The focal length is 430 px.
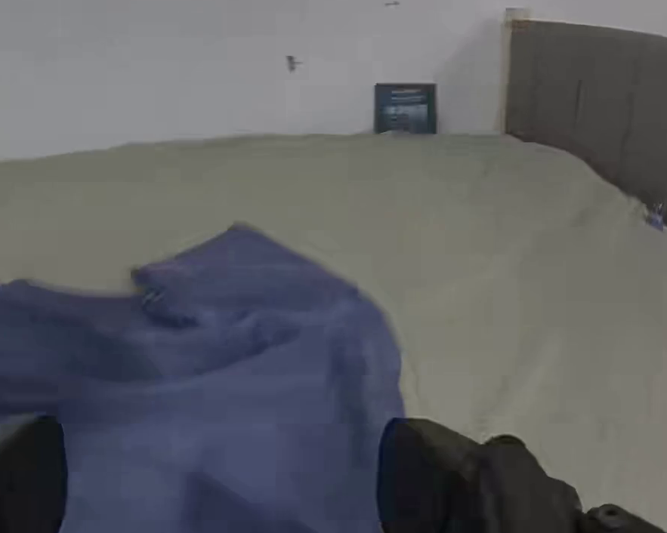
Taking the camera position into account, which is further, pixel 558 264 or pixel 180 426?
pixel 558 264

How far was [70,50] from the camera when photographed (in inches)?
34.77

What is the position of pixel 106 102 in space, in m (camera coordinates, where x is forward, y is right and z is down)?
(0.977, -0.596, -0.444)

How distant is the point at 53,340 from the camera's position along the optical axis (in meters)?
0.337

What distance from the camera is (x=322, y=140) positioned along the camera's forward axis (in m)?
1.008

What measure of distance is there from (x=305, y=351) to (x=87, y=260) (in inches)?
12.60

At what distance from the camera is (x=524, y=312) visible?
42.5 cm

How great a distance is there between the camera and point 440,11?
1004 mm

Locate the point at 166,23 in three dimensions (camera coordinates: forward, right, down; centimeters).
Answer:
(90.5, -39.6, -61.8)

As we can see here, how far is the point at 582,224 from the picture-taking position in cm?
56.7

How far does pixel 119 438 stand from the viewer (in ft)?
0.876

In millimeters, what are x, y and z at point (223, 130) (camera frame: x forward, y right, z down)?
(1076, -286, -364)

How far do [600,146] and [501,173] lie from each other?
213mm

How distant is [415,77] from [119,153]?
81.1cm

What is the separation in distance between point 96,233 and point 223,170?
1.048ft

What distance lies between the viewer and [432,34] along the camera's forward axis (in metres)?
1.035

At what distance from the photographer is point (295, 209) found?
63.2 centimetres

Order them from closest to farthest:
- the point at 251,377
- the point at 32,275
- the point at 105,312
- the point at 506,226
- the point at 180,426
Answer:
the point at 180,426, the point at 251,377, the point at 105,312, the point at 32,275, the point at 506,226

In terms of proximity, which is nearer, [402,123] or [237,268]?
[237,268]

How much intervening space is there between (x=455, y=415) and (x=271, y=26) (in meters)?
0.991

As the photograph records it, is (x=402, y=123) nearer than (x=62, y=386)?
No

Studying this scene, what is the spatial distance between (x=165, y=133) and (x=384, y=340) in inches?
36.66

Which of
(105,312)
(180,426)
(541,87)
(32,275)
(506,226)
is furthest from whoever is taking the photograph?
(541,87)
